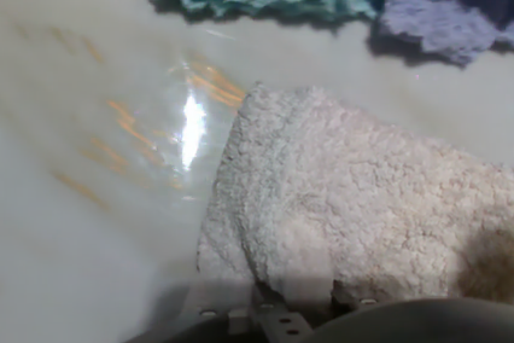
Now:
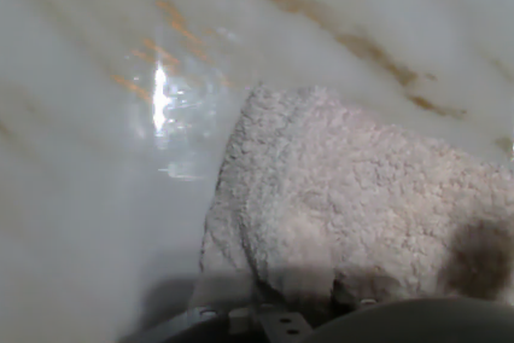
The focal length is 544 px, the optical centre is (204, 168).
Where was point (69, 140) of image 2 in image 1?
[11, 241]
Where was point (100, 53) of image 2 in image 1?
[49, 152]
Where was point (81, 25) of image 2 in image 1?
[30, 123]
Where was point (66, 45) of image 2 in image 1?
[14, 142]
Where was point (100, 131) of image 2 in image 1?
[44, 232]
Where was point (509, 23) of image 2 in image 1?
[476, 135]
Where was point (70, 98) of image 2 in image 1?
[15, 197]
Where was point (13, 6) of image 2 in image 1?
out of view
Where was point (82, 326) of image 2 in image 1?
out of view
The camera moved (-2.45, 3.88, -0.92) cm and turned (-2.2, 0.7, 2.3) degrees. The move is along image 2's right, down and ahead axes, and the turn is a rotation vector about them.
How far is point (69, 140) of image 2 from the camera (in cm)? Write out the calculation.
In image 1: (11, 241)
Lens distortion: small
Without the rotation = (11, 241) rotated by (2.2, -0.7, -2.3) degrees = (7, 228)
Shift in y = 228 - 140 = 88 px
Pixels from centre = 228 - 168 = 60 px
Depth = (focal length · move down - pixels from centre · move ahead) / shift = (544 · 3.88 - 60 · (-0.92)) / 88 = (2110.72 - (-55.2)) / 88 = 2165.92 / 88 = 24.6 cm
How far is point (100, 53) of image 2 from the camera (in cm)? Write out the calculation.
In image 1: (49, 152)
Lens distortion: small
Without the rotation = (49, 152) rotated by (2.2, -0.7, -2.3) degrees = (41, 137)
Shift in y = 137 - 53 = 84 px
Pixels from centre = 137 - 168 = -31 px
Depth = (focal length · move down - pixels from centre · move ahead) / shift = (544 · 3.88 - (-31) · (-0.92)) / 84 = (2110.72 - 28.52) / 84 = 2082.2 / 84 = 24.8 cm
